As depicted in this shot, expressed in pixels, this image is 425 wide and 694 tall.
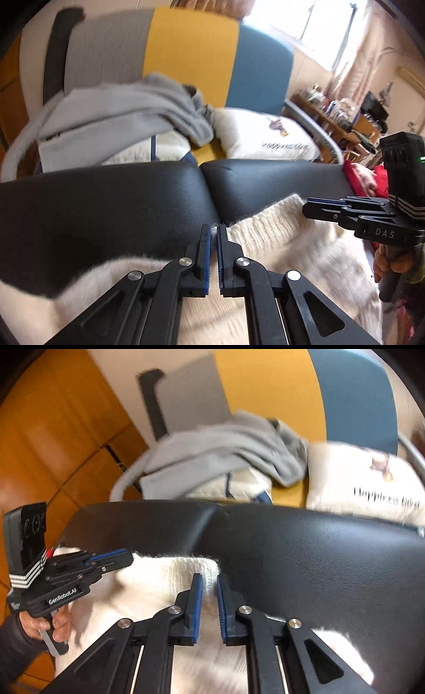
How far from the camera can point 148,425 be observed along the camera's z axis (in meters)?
1.070

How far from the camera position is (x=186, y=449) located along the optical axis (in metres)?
0.548

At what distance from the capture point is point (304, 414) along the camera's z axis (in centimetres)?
41.0

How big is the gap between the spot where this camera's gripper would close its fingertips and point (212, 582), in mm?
4

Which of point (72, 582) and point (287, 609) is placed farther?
point (287, 609)

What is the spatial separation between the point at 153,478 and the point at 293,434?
0.552 metres

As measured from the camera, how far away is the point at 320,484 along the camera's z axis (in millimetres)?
352

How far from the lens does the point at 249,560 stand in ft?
0.634

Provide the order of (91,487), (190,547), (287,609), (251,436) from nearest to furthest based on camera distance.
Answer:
(287,609) < (190,547) < (251,436) < (91,487)

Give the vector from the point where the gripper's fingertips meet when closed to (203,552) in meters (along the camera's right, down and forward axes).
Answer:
(-0.008, -0.011, 0.096)

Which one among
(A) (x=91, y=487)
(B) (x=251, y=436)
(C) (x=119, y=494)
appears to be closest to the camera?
(B) (x=251, y=436)

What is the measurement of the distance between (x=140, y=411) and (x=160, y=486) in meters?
0.983

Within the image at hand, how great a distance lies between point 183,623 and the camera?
0.237 ft

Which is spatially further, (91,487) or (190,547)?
(91,487)

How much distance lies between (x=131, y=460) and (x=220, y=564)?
1253 mm

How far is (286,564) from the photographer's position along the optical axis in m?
0.172

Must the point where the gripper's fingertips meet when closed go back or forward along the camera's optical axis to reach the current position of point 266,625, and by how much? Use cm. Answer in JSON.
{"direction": "back", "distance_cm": 6.6}

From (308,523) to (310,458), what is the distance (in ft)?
1.298

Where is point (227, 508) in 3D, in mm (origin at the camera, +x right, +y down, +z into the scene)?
(29, -41, 259)

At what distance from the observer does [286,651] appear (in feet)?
0.184

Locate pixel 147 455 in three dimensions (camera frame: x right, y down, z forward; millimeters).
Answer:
(-294, -381, 686)

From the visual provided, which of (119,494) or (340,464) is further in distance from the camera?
(119,494)

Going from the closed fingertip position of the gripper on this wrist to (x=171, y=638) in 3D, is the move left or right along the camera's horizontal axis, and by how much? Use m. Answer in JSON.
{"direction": "left", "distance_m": 0.018}

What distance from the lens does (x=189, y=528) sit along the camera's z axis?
26.2 cm

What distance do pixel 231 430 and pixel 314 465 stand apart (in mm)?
306

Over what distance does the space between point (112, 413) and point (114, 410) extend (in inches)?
1.10

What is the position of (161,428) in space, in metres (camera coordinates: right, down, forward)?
(-0.286, -0.644, 0.810)
